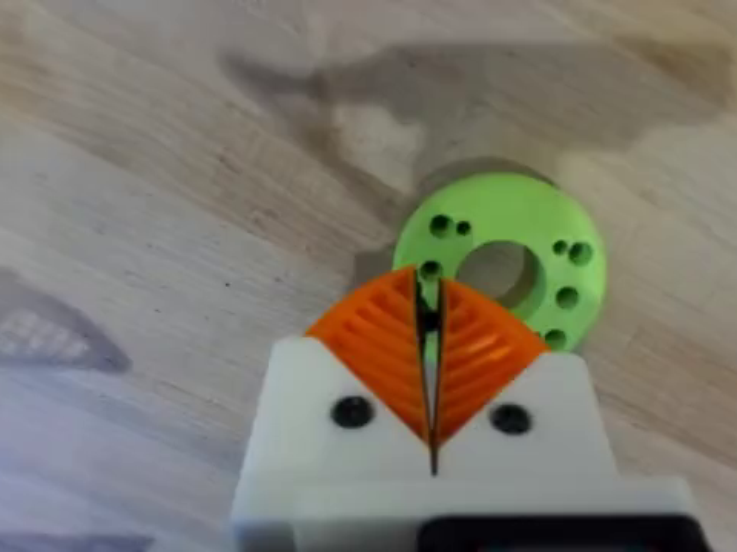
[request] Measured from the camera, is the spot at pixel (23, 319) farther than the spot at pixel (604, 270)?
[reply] yes
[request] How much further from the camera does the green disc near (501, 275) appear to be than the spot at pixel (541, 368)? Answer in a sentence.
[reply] Compared with the spot at pixel (541, 368), the green disc near (501, 275) is farther from the lens by 8.8 centimetres.
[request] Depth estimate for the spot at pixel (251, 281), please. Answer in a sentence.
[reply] Along the camera's viewing axis, the spot at pixel (251, 281) is 25.1 centimetres out.
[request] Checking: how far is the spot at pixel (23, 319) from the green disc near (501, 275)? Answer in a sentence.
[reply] The vector from the spot at pixel (23, 319) to the green disc near (501, 275) has a length of 21.0 centimetres.
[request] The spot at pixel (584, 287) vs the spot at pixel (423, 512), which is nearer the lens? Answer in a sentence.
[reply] Of the two, the spot at pixel (584, 287) and the spot at pixel (423, 512), the one nearest the camera is the spot at pixel (423, 512).
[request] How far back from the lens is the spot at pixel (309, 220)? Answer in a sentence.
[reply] Along the camera's viewing axis, the spot at pixel (309, 220) is 24.3 centimetres out.
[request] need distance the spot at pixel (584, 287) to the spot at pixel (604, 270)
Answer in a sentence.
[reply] The spot at pixel (584, 287) and the spot at pixel (604, 270) sit about 1.1 centimetres from each other.
